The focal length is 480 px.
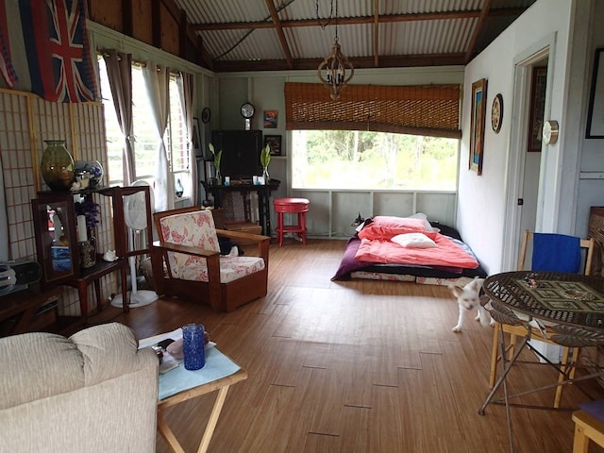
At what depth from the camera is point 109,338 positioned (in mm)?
1340

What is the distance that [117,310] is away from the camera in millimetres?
4176

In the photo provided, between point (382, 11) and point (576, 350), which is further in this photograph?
point (382, 11)

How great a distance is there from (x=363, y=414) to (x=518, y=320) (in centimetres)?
98

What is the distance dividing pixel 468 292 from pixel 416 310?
74 cm

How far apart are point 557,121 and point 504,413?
1.85 meters

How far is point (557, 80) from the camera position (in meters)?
3.08

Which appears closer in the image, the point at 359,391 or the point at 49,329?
the point at 359,391

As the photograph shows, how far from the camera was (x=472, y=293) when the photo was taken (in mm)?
3512

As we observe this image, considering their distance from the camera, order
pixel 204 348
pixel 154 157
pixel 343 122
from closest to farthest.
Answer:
pixel 204 348
pixel 154 157
pixel 343 122

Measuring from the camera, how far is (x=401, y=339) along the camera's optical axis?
3.58 m

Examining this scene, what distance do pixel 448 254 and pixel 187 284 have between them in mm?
2846

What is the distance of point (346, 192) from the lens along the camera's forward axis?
7207 millimetres

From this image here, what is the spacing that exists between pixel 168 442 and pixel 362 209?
568 cm

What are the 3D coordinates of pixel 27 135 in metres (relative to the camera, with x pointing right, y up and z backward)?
(-1.96, 0.65, -3.40)

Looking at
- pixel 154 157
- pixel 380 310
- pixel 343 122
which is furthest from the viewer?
pixel 343 122

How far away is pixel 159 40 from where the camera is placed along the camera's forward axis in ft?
17.8

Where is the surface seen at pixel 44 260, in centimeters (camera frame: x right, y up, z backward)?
(-175, -23, -323)

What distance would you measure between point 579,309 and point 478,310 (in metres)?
1.88

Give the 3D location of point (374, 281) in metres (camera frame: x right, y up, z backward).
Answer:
(0.77, -0.59, -5.05)

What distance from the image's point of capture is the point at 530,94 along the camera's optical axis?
4.00 m

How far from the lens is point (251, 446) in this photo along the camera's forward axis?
7.64 feet

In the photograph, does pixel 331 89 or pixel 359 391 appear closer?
pixel 359 391
